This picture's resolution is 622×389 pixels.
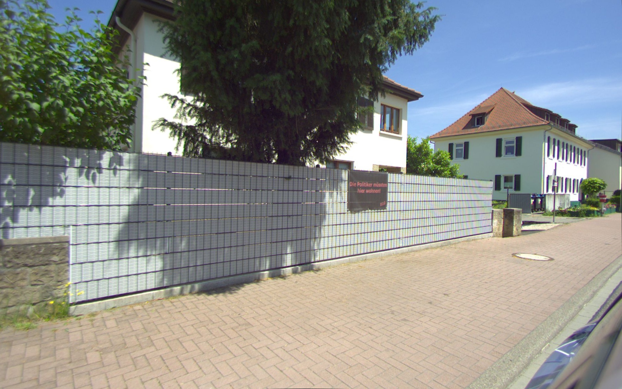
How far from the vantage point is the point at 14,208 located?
10.3 feet

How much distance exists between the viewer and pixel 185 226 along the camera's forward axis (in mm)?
4233

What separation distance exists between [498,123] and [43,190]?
38033 mm

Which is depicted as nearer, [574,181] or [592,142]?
[574,181]

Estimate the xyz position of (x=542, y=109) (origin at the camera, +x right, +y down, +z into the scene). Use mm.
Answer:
(23795, -7941, 32477)

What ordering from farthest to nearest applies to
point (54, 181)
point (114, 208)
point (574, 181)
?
point (574, 181)
point (114, 208)
point (54, 181)

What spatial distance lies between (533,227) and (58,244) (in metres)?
17.6

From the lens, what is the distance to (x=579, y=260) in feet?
22.6

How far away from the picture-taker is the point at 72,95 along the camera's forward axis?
3.27m

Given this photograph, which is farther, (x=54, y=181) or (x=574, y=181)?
(x=574, y=181)

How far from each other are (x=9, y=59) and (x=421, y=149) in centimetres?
1833

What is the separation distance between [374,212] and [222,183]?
3.36 meters

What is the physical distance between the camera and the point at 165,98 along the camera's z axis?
389cm

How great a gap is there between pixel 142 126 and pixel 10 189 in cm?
579

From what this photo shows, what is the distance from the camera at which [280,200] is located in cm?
517

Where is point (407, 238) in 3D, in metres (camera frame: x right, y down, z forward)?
(2.31, 1.05, 7.40)

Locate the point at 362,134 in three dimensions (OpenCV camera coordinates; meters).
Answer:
(2.40, -2.34, 13.93)

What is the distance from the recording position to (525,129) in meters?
31.0

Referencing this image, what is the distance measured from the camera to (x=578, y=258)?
7070mm

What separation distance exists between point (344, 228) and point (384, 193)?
1.28 m

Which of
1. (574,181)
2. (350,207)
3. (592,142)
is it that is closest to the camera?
(350,207)

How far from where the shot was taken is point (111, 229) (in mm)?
3669

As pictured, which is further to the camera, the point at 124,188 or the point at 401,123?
the point at 401,123
